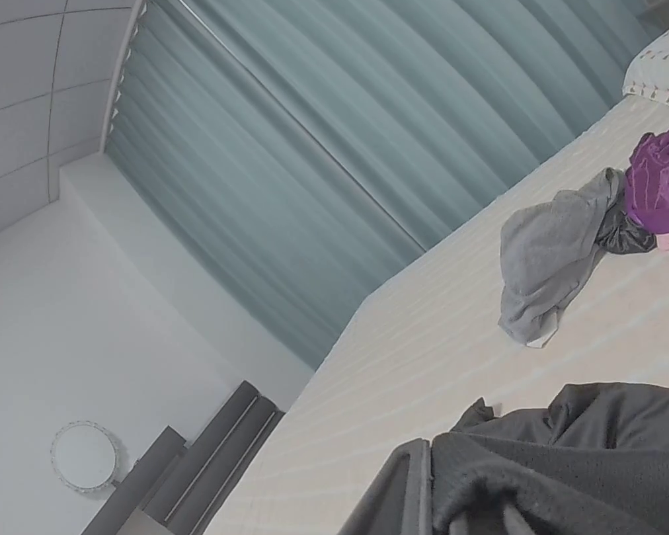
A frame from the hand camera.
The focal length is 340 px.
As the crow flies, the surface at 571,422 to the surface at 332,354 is 1245 millimetres.
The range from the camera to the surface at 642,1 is 782 millimetres.
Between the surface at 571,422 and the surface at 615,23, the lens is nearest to the surface at 571,422.
